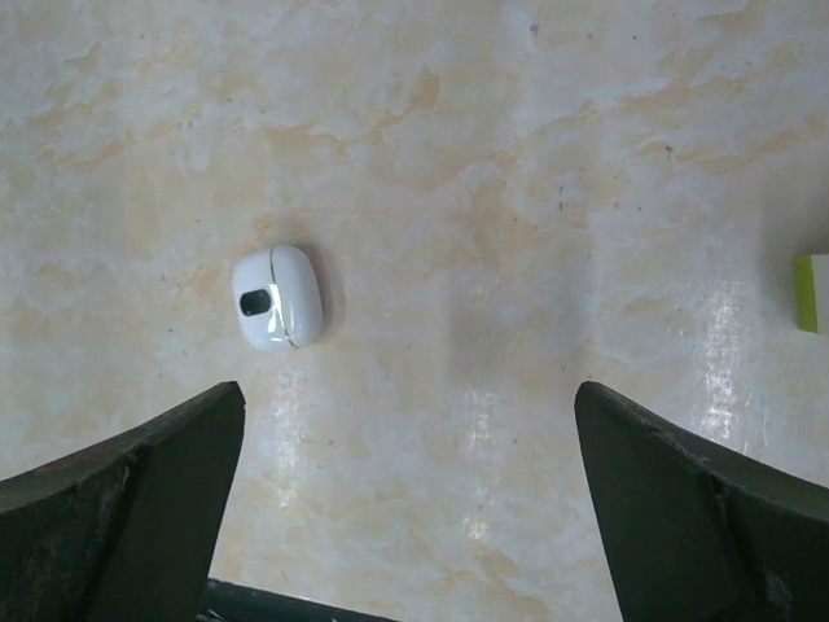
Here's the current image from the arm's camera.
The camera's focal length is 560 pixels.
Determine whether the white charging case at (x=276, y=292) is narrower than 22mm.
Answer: No
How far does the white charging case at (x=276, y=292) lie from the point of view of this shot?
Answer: 280mm
